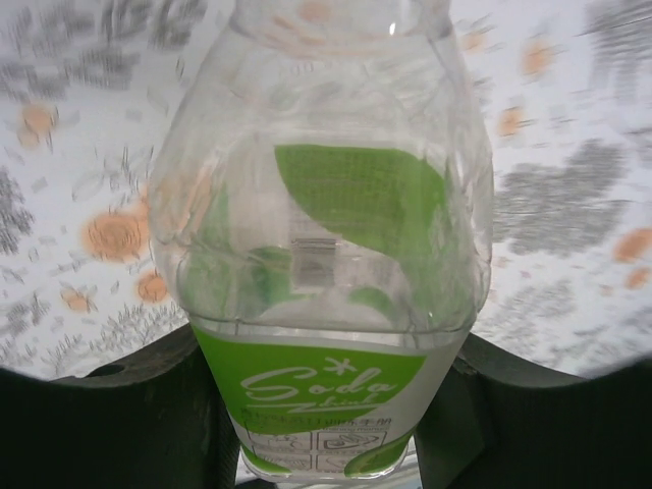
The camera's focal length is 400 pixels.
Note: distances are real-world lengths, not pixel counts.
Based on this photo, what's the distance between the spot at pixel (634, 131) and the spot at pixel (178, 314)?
Approximately 320 mm.
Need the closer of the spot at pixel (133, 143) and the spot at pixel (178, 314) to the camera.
The spot at pixel (133, 143).
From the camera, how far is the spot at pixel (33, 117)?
Approximately 188 mm.
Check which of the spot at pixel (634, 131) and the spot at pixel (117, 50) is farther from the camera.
The spot at pixel (634, 131).
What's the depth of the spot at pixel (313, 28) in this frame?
Approximately 196 mm.
